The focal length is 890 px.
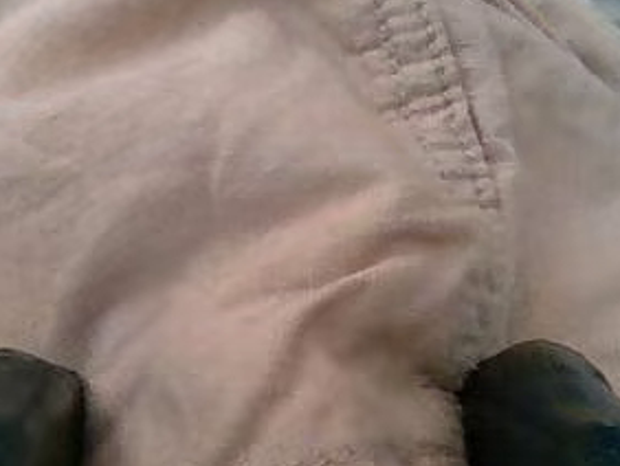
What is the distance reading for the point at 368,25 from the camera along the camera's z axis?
0.116 metres

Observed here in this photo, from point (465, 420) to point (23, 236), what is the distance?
0.055m

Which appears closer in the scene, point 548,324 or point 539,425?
point 539,425

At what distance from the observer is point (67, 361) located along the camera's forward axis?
3.88 inches

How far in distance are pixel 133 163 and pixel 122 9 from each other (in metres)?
0.025

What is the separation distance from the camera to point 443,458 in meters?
0.088

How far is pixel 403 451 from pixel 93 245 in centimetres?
4.2

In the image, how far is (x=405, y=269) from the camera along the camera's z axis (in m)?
0.093

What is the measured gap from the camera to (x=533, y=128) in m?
0.122

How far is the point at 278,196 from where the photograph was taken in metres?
0.099

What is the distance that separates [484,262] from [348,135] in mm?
21

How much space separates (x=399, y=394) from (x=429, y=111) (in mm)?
38

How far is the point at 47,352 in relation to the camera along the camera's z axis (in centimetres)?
9.9

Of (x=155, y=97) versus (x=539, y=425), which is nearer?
(x=539, y=425)

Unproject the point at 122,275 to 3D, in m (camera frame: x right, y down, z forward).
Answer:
(-0.021, 0.005, 0.099)

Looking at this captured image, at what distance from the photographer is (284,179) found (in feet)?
0.328

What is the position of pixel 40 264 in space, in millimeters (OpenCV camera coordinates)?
(-32, 4, 103)

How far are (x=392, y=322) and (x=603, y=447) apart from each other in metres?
0.024

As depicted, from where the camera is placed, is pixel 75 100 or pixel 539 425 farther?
pixel 75 100

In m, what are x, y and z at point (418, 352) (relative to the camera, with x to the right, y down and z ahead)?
(0.011, 0.012, 0.092)

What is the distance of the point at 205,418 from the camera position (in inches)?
3.31
